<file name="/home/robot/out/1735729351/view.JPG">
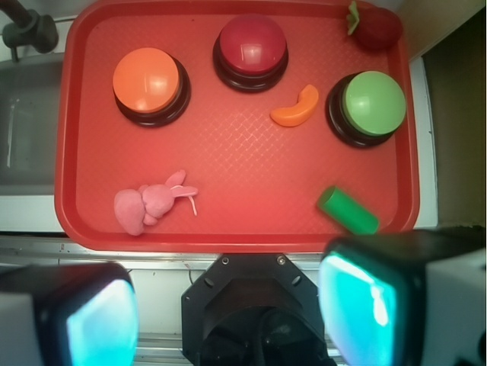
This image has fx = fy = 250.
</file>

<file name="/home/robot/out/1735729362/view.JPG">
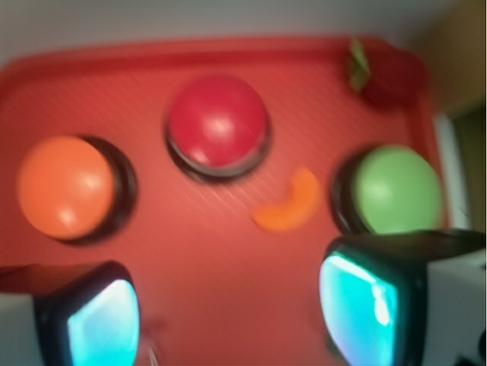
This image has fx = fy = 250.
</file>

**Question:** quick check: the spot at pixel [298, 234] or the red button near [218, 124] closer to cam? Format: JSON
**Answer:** {"value": "red button near [218, 124]"}

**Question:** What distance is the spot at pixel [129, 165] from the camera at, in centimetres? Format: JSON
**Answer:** {"value_cm": 20.3}

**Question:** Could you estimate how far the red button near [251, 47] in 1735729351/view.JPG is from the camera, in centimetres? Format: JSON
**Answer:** {"value_cm": 25.5}

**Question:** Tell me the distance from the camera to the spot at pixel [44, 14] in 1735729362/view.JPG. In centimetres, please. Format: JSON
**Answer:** {"value_cm": 20.5}

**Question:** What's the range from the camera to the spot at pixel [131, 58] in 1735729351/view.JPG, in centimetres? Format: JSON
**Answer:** {"value_cm": 25.8}

